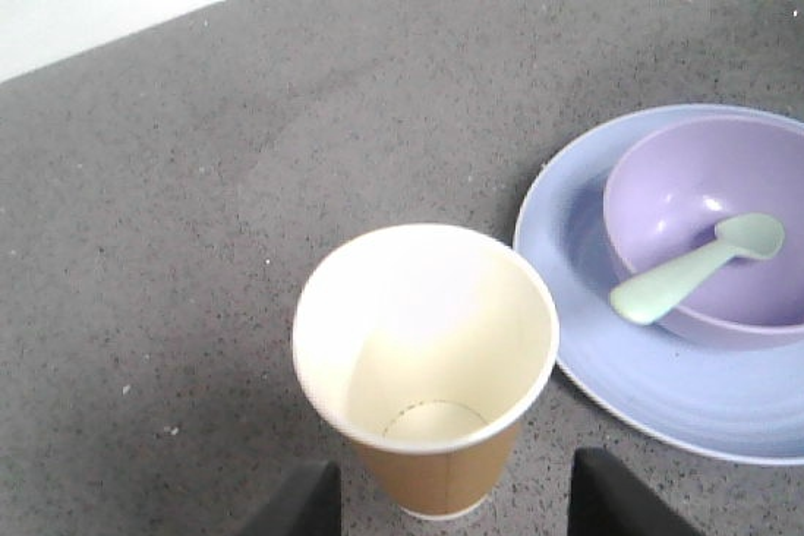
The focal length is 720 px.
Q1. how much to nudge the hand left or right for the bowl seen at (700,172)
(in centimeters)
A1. Right 14.2 cm.

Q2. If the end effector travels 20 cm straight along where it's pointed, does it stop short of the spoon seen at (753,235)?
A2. Yep.

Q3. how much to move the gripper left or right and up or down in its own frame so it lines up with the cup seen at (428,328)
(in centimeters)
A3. Left 0.7 cm; down 3.8 cm.

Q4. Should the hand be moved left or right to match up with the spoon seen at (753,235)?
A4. Right.

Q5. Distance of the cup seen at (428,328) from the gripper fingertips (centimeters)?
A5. 17.5 cm.

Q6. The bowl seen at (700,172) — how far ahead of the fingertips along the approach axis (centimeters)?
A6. 30.0 cm.

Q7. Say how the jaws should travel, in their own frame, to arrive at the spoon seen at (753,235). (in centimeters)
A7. Right 16.8 cm; down 2.9 cm; forward 28.1 cm.

